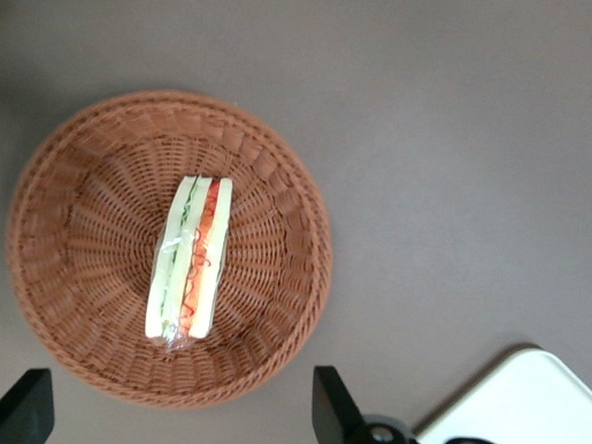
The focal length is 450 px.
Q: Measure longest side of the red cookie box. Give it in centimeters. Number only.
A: No red cookie box in view
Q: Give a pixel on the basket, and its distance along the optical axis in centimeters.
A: x=76, y=235, 44.5cm
